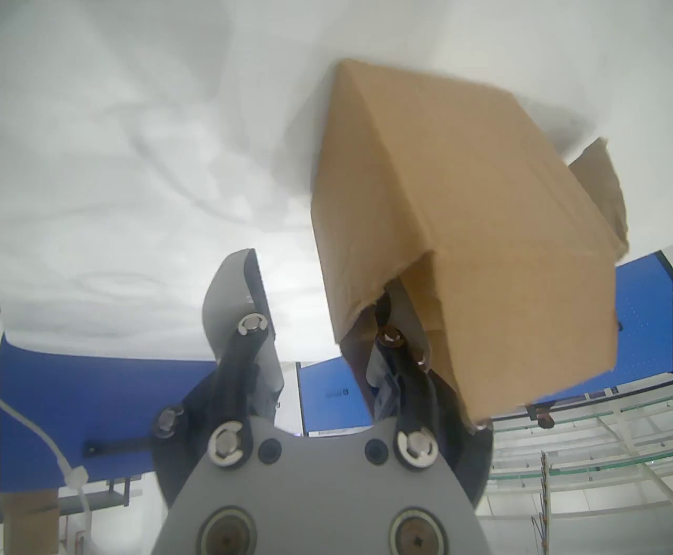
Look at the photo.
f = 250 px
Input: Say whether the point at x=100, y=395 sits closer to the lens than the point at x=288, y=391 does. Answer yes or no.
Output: Yes
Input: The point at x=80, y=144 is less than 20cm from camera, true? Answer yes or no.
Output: Yes
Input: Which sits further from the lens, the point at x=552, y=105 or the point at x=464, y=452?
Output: Of the point at x=464, y=452 and the point at x=552, y=105, the more distant from the viewpoint is the point at x=552, y=105.
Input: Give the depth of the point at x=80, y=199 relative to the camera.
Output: In camera coordinates, the point at x=80, y=199 has a depth of 11.9cm.
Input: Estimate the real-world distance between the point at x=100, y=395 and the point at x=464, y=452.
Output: The distance of the point at x=100, y=395 from the point at x=464, y=452 is about 52.1cm.
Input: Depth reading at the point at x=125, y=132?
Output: From the viewpoint of this photo, the point at x=125, y=132 is 9.5cm away.
